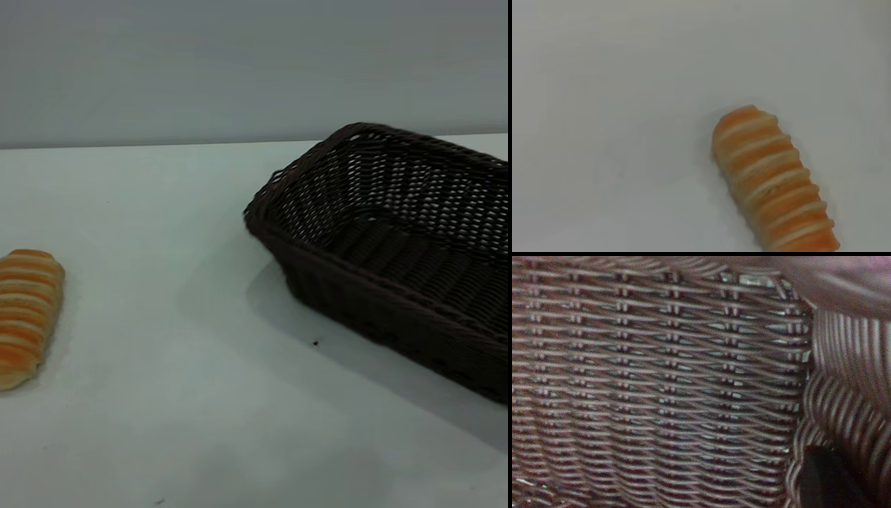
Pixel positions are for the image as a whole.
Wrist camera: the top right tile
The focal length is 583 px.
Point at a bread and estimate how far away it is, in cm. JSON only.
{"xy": [774, 188], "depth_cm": 45.9}
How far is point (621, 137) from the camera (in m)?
0.51
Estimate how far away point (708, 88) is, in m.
0.53
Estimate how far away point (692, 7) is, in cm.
55.8
